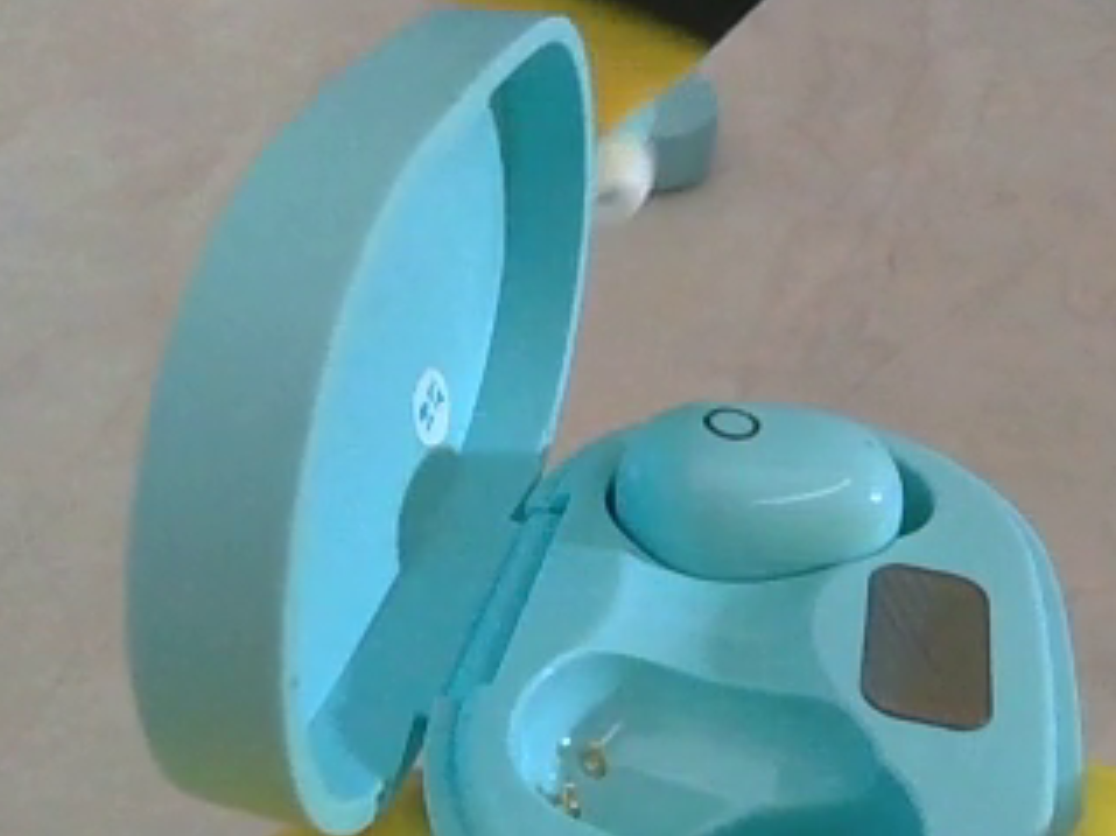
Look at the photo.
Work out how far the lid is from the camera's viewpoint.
6.3cm

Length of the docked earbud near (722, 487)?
2.1cm

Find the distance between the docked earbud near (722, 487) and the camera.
9.5cm

